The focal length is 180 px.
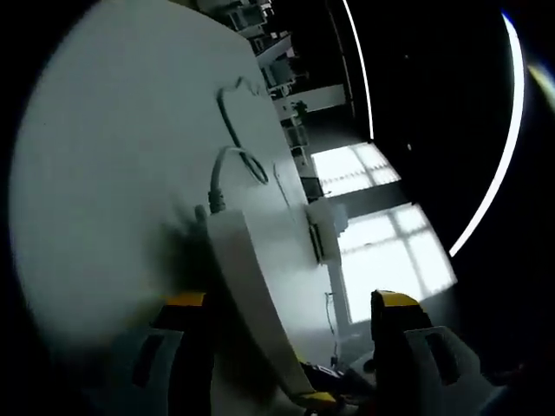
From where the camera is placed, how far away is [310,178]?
116.39 inches

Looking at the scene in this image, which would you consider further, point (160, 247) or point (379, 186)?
point (379, 186)

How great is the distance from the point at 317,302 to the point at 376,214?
8.875ft

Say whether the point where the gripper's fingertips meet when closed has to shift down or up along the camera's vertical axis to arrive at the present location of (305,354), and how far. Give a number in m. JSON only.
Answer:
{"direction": "down", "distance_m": 0.282}

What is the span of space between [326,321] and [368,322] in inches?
65.30

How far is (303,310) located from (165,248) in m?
0.407

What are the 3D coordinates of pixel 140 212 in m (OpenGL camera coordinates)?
(-0.088, -0.002, -0.081)

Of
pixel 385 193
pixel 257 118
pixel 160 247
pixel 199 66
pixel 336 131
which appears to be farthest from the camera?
pixel 336 131

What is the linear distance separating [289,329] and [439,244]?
10.184 feet

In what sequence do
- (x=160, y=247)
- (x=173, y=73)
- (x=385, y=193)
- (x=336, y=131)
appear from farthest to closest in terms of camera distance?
(x=336, y=131) > (x=385, y=193) > (x=173, y=73) > (x=160, y=247)

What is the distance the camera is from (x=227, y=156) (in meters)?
0.224

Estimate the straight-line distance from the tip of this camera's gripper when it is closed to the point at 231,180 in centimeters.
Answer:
14.7

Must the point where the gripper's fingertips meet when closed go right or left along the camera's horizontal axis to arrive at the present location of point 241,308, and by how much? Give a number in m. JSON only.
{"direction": "left", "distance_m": 0.029}

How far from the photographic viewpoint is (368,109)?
3.477 m

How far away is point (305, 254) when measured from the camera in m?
0.704

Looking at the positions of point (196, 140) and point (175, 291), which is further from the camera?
point (196, 140)

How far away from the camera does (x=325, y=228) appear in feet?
3.682

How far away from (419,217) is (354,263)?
4.782 feet

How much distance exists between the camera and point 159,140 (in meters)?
0.105

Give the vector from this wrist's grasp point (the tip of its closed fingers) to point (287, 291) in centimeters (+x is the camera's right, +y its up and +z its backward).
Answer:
(-0.1, -11.3, -21.0)

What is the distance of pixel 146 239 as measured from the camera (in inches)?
3.22

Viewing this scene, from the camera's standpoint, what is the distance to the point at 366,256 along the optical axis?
8.536ft

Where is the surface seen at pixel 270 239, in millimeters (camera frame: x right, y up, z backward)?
(-34, -55, -317)

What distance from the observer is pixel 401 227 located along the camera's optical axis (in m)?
2.669

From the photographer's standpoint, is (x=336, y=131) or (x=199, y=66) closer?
(x=199, y=66)

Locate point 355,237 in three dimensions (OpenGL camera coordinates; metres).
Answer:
(1.111, -0.476, -2.890)

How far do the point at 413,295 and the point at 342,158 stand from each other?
345.0cm
